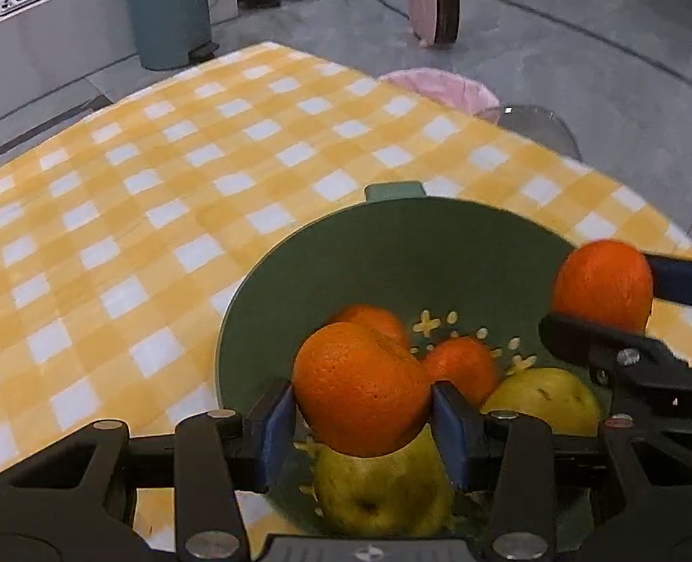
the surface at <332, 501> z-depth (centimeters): 20.0
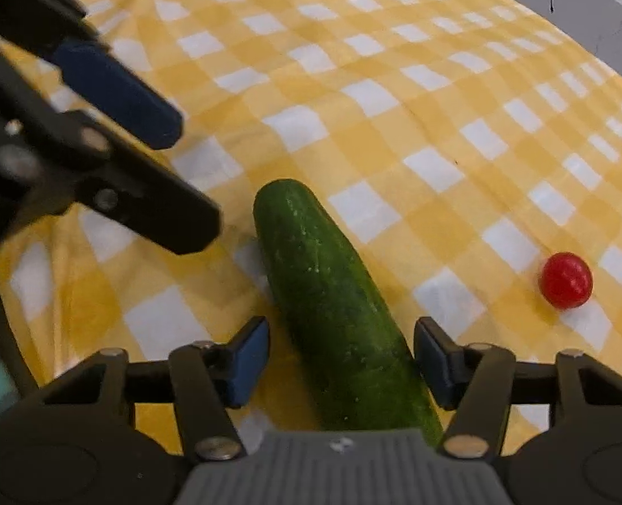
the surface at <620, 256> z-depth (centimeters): 22.3
